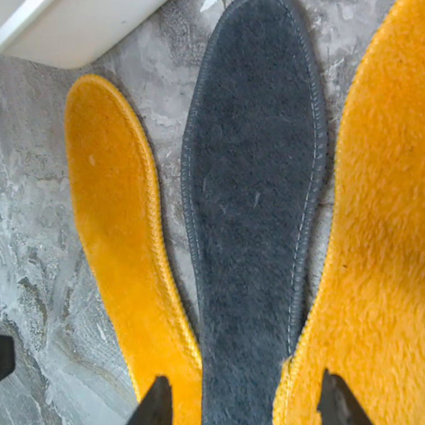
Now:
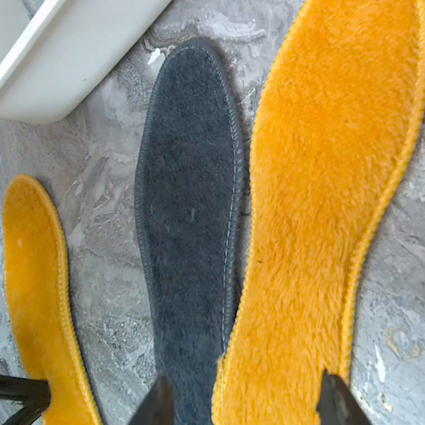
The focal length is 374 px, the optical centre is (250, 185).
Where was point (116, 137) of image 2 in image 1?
[156, 95]
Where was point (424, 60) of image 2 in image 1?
out of view
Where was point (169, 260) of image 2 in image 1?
[226, 247]
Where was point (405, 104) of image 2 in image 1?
out of view
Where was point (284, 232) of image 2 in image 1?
[380, 236]
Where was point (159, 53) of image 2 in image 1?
out of view
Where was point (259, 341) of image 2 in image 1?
[339, 351]
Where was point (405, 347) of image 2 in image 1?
out of view
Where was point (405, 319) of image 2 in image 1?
out of view
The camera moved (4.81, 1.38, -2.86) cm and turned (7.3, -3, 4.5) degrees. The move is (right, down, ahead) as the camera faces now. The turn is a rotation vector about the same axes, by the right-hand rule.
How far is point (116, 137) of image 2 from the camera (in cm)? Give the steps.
Same point in image 1: (156, 95)
Lens distortion: small, but non-square pixels can throw off triangulation
Depth by eye: about 27.2 cm
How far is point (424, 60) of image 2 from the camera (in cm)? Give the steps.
Same point in image 1: out of view, so can't triangulate
Depth by eye: about 15.8 cm
